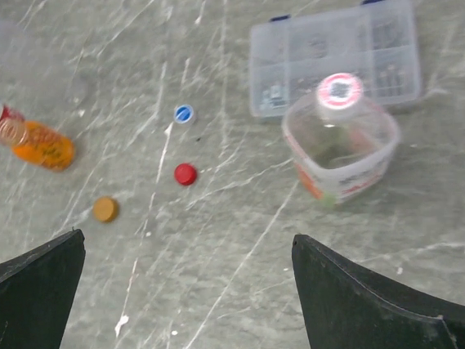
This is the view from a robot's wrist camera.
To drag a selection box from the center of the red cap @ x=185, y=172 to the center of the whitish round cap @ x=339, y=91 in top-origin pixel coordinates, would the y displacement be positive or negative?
negative
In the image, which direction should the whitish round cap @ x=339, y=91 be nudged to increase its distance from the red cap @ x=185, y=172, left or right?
right
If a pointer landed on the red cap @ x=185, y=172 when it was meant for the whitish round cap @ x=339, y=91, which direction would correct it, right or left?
right
